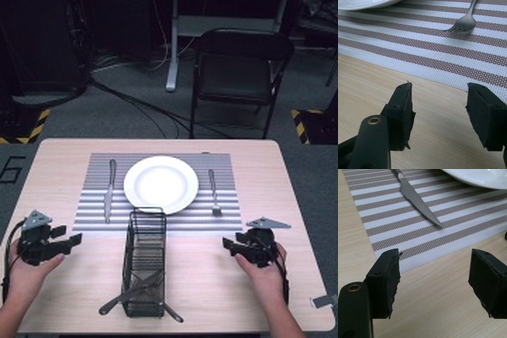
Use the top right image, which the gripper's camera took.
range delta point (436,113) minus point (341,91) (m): -0.038
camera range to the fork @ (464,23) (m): 0.179
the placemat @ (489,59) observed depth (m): 0.151
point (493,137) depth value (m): 0.073
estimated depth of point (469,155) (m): 0.114
